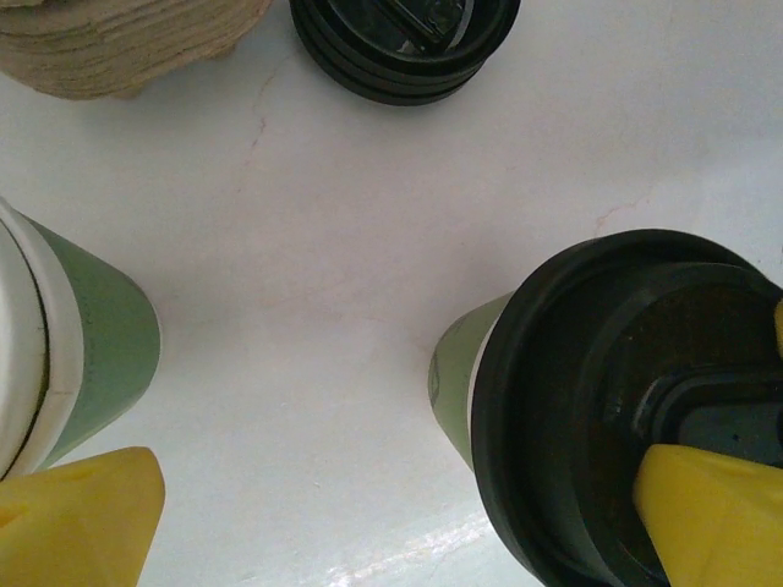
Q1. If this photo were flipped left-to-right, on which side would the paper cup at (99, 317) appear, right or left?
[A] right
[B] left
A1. [A]

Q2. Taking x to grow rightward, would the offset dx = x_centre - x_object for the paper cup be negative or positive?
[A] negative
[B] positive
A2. [B]

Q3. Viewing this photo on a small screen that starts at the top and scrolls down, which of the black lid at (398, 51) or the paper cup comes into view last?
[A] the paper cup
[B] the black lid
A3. [A]

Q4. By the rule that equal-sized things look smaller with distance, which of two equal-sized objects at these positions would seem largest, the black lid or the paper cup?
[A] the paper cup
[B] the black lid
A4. [A]

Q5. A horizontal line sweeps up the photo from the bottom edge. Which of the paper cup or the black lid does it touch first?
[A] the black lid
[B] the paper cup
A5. [B]

